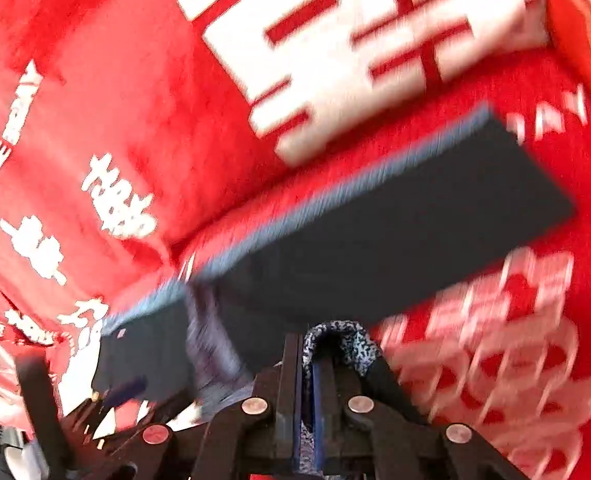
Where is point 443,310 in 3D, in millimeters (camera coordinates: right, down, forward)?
(106, 49, 207)

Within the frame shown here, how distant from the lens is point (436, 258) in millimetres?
224

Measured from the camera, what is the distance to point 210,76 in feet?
0.873

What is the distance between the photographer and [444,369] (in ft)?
0.623

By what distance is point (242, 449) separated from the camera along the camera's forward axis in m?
0.062

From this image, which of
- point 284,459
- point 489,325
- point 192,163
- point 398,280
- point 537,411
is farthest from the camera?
point 192,163

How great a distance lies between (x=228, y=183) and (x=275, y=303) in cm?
14.0

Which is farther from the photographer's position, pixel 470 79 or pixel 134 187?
pixel 134 187

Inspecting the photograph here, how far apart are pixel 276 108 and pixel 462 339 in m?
0.249

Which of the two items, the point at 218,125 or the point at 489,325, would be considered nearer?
the point at 489,325

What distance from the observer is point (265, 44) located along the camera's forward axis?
0.241 m

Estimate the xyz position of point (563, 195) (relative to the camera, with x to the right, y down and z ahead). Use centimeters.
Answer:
(19.3, -3.6, 16.9)

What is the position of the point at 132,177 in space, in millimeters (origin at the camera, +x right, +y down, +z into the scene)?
(-204, -80, 357)

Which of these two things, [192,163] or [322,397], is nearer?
[322,397]

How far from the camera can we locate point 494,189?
20.6 cm

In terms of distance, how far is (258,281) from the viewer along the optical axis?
1.099 ft

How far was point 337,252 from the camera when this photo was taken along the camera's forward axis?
281 millimetres

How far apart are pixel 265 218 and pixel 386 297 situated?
173 millimetres

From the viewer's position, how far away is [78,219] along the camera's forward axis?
42.7 cm

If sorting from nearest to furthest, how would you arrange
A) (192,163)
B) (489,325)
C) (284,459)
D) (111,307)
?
(284,459)
(489,325)
(192,163)
(111,307)

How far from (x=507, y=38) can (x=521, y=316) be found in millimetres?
247

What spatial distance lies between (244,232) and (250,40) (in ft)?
0.709

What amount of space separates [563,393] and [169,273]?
49.5 centimetres
